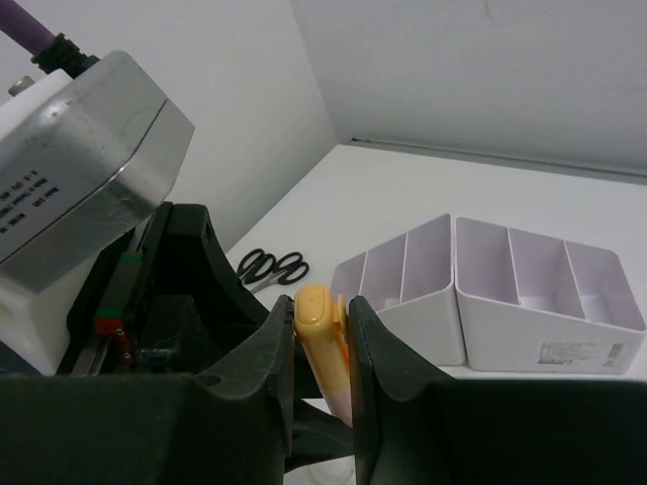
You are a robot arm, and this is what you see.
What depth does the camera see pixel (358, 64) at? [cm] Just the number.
75.0
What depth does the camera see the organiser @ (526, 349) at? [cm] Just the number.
35.8
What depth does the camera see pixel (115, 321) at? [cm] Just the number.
10.6
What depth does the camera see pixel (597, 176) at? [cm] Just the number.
56.3
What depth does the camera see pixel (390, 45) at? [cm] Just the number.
68.2
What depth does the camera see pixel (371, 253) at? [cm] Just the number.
44.1
